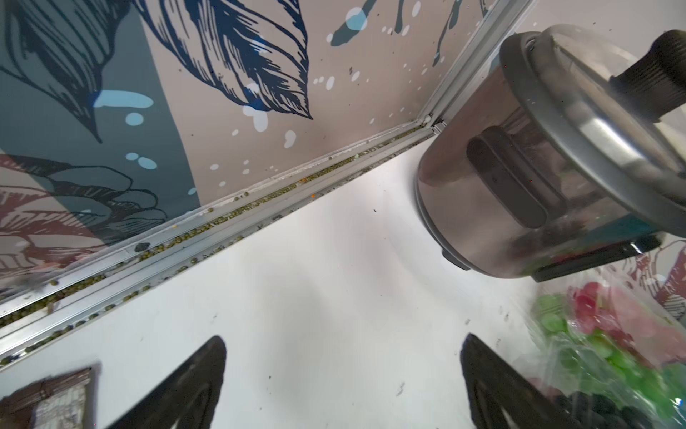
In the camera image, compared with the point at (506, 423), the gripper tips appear higher.
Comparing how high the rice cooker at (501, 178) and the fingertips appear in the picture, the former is higher.
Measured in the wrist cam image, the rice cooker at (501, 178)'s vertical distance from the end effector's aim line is 28 mm up.
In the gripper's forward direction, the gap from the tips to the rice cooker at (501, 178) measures 104 mm.
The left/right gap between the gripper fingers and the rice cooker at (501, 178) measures 117 mm to the right.
